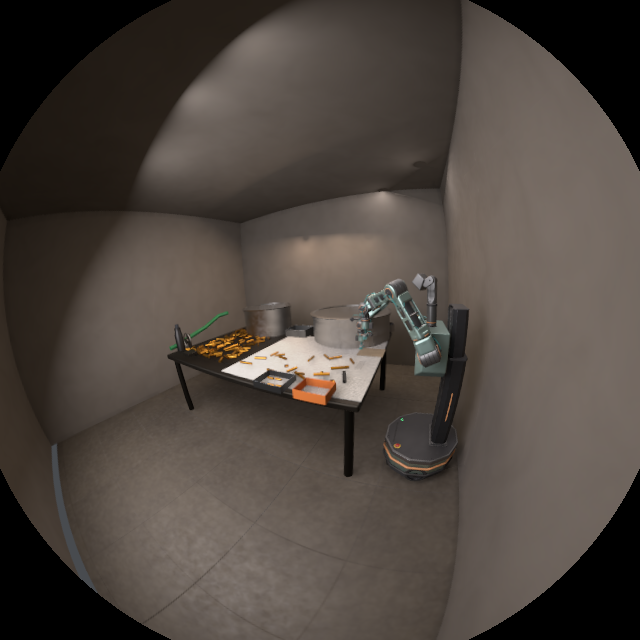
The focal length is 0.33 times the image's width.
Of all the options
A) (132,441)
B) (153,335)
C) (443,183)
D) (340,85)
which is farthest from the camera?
(153,335)

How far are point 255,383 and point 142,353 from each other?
7.205ft

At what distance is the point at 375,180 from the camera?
222.7 cm

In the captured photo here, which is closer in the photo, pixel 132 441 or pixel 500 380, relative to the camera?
pixel 500 380

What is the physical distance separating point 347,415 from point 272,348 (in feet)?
3.655

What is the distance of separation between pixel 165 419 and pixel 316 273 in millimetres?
2967

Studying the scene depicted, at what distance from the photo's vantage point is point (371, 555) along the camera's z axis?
0.604m

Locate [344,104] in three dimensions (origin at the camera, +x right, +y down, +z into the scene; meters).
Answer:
(0.165, -1.452, 0.897)

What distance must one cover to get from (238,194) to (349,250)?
1781 mm

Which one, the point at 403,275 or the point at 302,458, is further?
the point at 403,275

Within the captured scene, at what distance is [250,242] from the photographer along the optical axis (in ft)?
12.273

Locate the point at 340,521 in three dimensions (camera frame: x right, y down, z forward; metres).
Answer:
(0.124, 1.218, 0.871)

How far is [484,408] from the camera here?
925mm

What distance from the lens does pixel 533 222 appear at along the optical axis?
432 millimetres

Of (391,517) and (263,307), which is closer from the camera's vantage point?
(391,517)

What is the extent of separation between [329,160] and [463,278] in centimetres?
176.5

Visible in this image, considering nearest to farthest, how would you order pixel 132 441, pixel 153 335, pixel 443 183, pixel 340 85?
pixel 340 85, pixel 132 441, pixel 443 183, pixel 153 335

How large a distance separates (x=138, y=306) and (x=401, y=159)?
360.4 centimetres

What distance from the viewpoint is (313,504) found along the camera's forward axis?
3.332 feet

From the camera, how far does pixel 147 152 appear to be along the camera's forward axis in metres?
0.913

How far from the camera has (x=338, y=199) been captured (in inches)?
113.72

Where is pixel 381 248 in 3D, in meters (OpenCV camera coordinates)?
(0.871, -1.012, 2.810)

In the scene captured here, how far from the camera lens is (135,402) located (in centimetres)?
197.3
